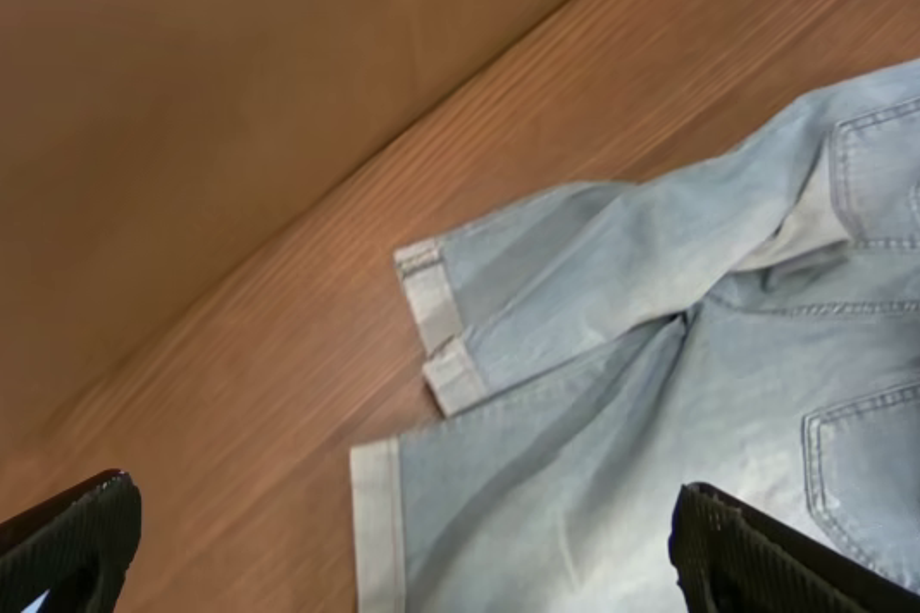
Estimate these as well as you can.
my fingertips and the denim at x=688, y=328: how far apart? Round it.
=> 15 inches
What is the projected distance from the fingertips to the pocket at x=879, y=439 along the approach direction? Round it.
=> 9 inches
How far laterally do the gripper fingers have to travel to be aligned with the pocket at x=879, y=439? Round it.
=> 13 inches to the right
